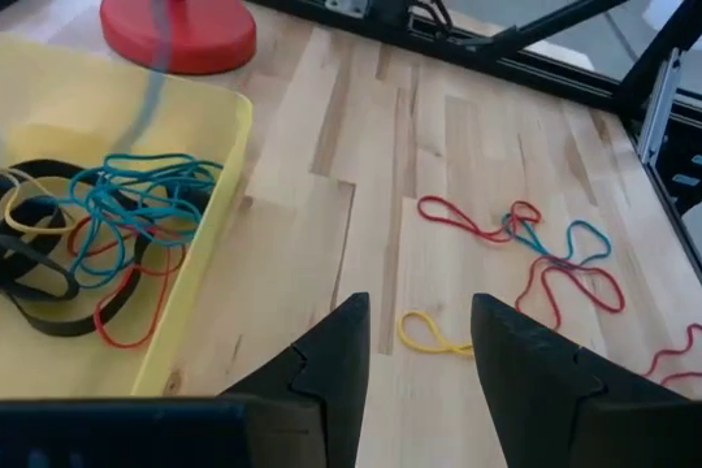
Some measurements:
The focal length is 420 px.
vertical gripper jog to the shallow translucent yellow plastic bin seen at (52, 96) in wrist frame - up by 48 mm
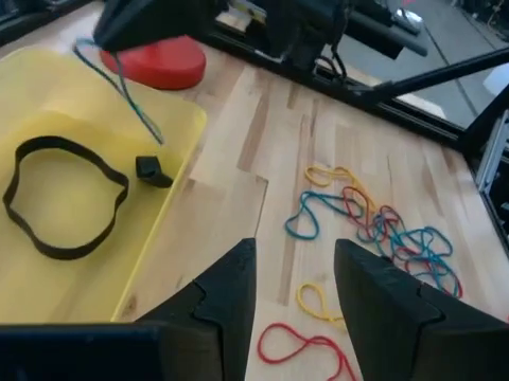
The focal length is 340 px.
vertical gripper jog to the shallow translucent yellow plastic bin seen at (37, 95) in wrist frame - up by 31 mm
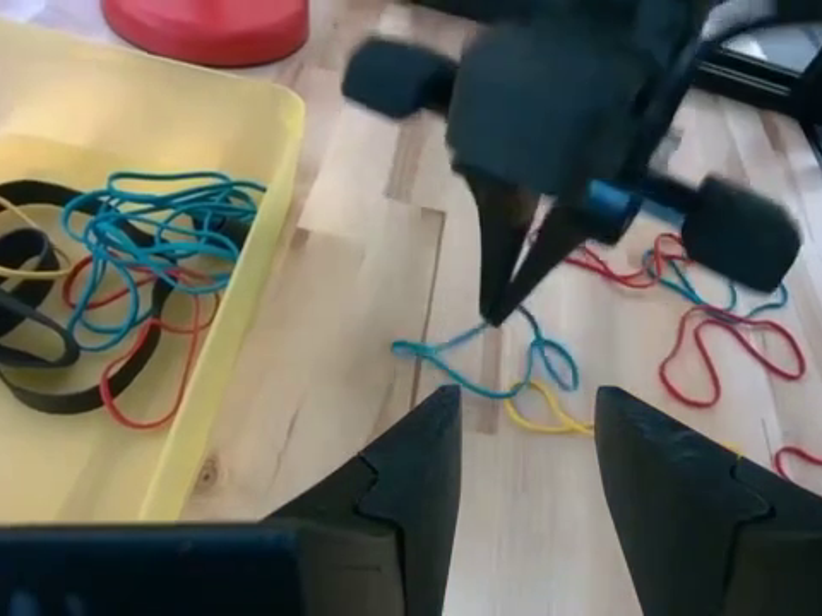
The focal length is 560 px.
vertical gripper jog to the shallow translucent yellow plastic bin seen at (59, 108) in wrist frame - up by 59 mm
